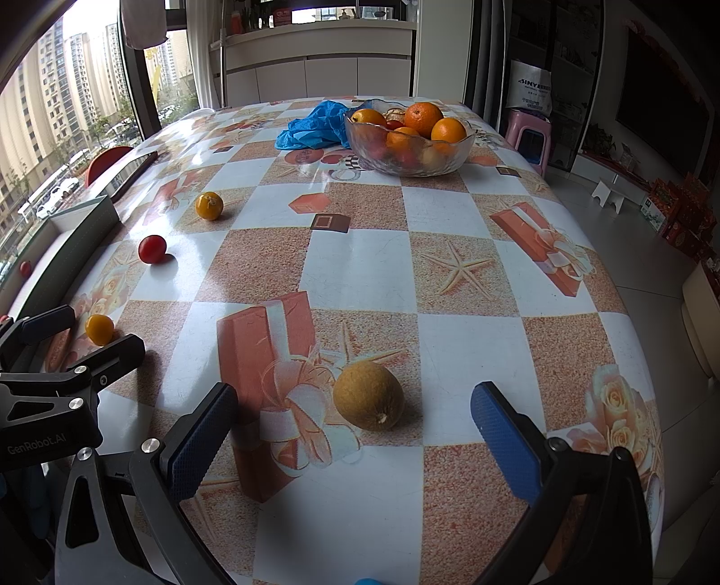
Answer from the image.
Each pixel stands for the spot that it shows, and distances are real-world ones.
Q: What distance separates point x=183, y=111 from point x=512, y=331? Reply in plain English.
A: The segment joining point x=183, y=111 and point x=512, y=331 has a length of 201.2 centimetres.
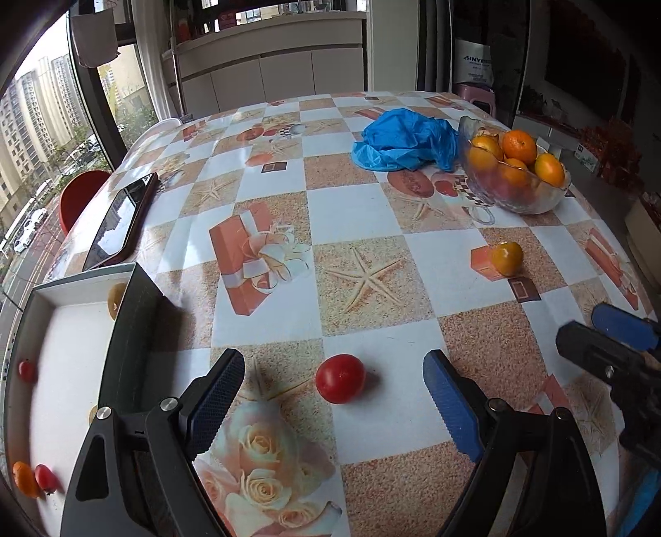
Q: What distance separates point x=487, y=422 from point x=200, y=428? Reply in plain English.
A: The segment joining point x=487, y=422 and point x=200, y=428 has a length of 9.1 centimetres.
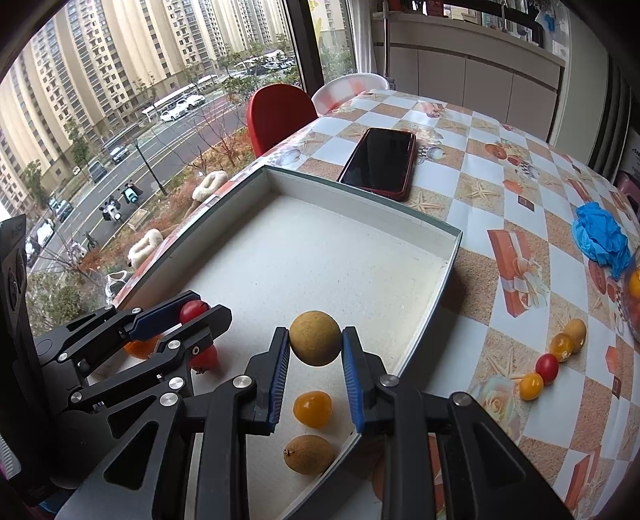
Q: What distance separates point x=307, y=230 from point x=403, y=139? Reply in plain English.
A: The segment joining point x=307, y=230 and point x=403, y=139 has a length of 21.1 centimetres.
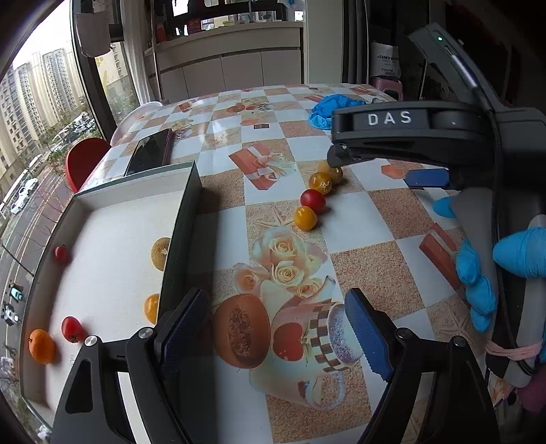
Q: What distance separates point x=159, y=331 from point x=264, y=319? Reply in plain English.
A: The segment joining point x=159, y=331 and point x=264, y=319 has a length of 7.9 centimetres.
